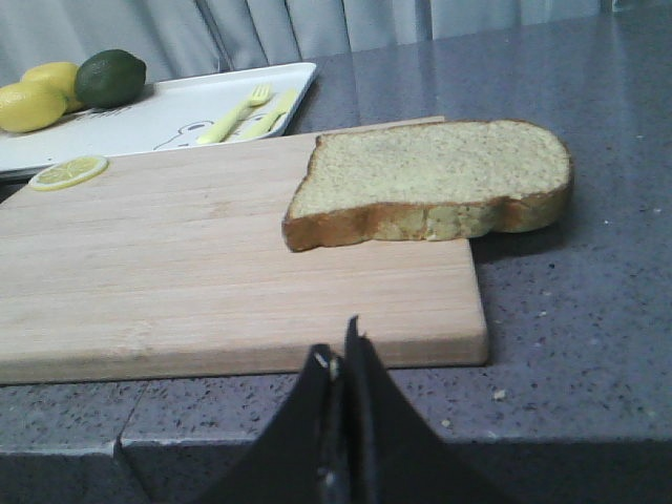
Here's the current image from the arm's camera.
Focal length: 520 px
Prompt: Is the plain bread slice near (431, 177) left or right of the robot hand?
(A) left
(B) right
Response: (B)

Prompt: fingertips to the plain bread slice near (431, 177), forward component along the gripper's axis only?
(A) 6.6 inches
(B) 13.7 inches
Response: (A)

